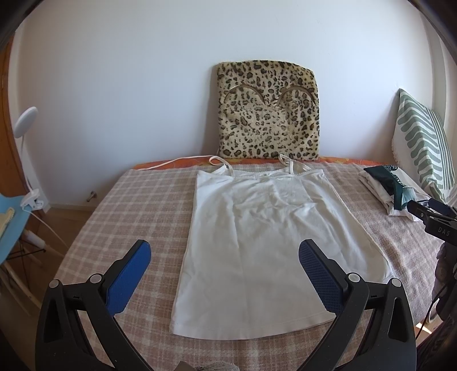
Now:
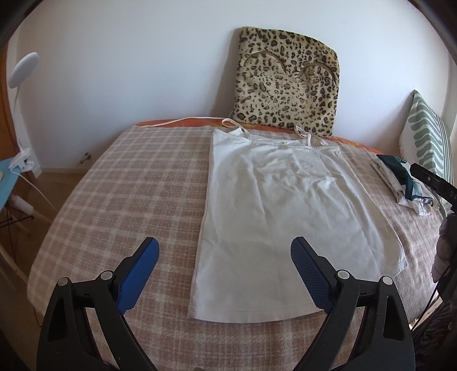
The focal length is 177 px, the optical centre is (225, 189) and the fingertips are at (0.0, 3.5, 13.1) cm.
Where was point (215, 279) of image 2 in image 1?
[192, 303]
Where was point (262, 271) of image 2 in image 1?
[232, 297]
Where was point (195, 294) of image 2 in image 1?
[174, 315]
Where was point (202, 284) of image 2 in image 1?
[180, 307]
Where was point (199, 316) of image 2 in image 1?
[176, 332]
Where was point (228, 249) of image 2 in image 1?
[204, 279]
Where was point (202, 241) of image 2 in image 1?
[182, 273]
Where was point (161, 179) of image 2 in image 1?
[153, 221]
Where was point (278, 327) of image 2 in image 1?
[244, 345]
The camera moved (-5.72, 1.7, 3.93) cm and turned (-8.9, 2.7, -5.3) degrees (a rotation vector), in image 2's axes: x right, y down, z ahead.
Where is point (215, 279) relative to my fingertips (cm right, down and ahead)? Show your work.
Match in image 1: (192, 303)
Lens distortion: too large to triangulate
Depth: about 18.0 cm
Right of the camera: about -1.1 cm
Down from the camera: about 10.1 cm
From the fingertips = (right, down, depth) - fingertips = (-1.1, 10.1, 18.0) - (0.0, 3.5, 13.1) = (-1.1, 6.6, 4.9) cm
Between the fingers? no
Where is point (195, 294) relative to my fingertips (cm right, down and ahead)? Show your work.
Match in image 1: (174, 315)
Lens distortion: too large to triangulate
Depth: about 16.2 cm
Right of the camera: about -3.2 cm
Down from the camera: about 11.3 cm
From the fingertips = (right, down, depth) - fingertips = (-3.2, 11.3, 16.2) - (0.0, 3.5, 13.1) = (-3.2, 7.8, 3.1) cm
Between the fingers? no
